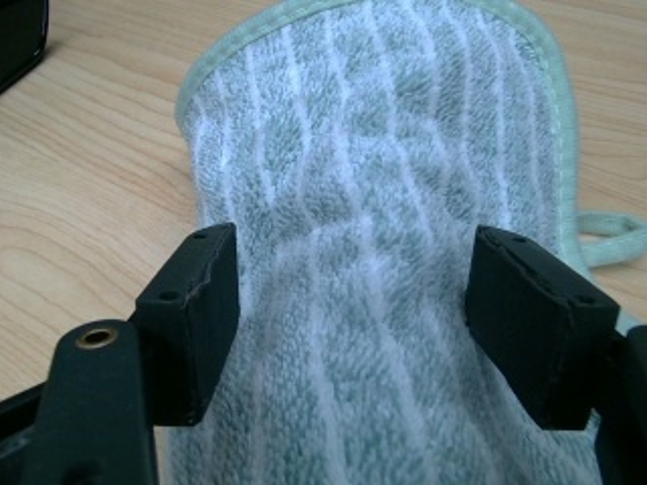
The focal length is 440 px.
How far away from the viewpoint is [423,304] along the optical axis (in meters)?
0.093

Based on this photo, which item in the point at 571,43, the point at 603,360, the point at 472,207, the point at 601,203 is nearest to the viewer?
the point at 603,360

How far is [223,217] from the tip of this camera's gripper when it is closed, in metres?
0.040

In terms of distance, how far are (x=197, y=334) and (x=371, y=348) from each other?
0.109 feet

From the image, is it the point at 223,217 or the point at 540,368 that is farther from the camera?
the point at 223,217

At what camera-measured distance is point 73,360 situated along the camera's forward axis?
0.060 m

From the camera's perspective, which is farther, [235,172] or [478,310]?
[235,172]

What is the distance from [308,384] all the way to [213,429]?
2.5cm

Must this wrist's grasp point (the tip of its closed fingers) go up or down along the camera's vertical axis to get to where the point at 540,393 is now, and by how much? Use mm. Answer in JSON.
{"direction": "down", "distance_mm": 19}

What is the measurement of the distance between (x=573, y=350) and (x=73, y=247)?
0.515ft

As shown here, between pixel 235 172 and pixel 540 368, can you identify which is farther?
pixel 235 172

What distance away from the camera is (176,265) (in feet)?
0.264

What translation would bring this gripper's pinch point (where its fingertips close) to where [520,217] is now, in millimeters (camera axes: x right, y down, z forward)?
(51, -14, 18)

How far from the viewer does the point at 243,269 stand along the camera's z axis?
118 millimetres

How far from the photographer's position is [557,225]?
0.459 feet

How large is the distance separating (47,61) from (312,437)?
251 millimetres

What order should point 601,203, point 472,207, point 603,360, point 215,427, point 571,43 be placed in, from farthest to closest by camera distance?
point 571,43 → point 601,203 → point 472,207 → point 215,427 → point 603,360

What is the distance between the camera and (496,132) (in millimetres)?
127

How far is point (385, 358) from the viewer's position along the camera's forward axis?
0.278ft

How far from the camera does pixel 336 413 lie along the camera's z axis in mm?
80

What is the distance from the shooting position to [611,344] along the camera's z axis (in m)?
0.069

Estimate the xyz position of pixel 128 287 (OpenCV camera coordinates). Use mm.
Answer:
(-66, 15, 146)

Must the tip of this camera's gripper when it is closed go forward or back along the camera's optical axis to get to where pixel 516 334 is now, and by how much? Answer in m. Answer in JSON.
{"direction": "back", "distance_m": 0.032}

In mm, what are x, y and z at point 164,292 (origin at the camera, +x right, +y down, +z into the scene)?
(-26, 8, 71)

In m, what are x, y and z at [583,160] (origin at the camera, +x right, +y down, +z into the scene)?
(0.105, -0.033, 0.178)

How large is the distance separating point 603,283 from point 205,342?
5.14 inches

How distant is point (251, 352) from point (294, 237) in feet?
0.093
